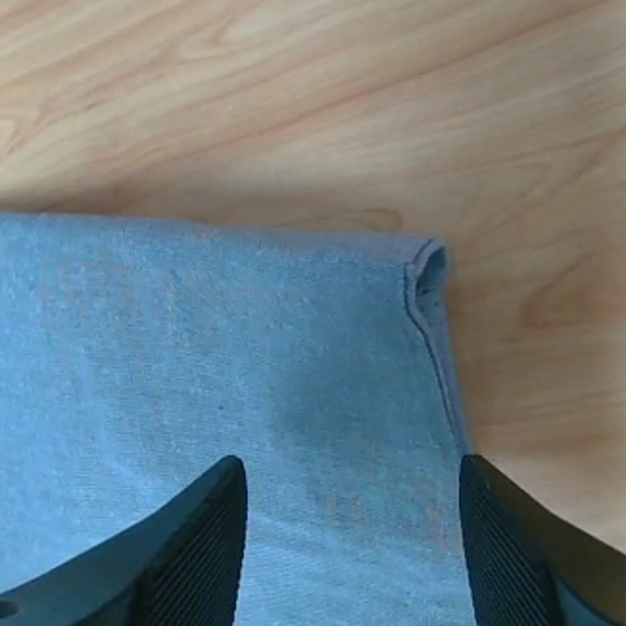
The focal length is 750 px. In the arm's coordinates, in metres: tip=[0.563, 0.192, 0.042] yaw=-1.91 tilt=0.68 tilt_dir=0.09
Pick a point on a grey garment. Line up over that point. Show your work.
Grey garment: at (121, 352)
Spot straight below the gripper: (369, 462)
Error right in the picture ~ -0.059 m
Error up in the picture ~ 0.020 m
Picture right, in the arm's axes = (cos(yaw), sin(yaw)) = (cos(-1.91), sin(-1.91)) = (-0.333, -0.943)
Picture up, in the arm's axes = (-sin(yaw), cos(yaw)) = (0.943, -0.333)
Move = error right * picture right + error up * picture up = -0.059 * (-0.333, -0.943) + 0.020 * (0.943, -0.333) = (0.039, 0.049) m
Target = tip + move = (0.563, 0.192) + (0.039, 0.049) = (0.602, 0.241) m
Distance to move = sqrt(0.039**2 + 0.049**2) = 0.063 m
Lined up before the move (within 0.02 m)? 0.063 >= 0.02, so no
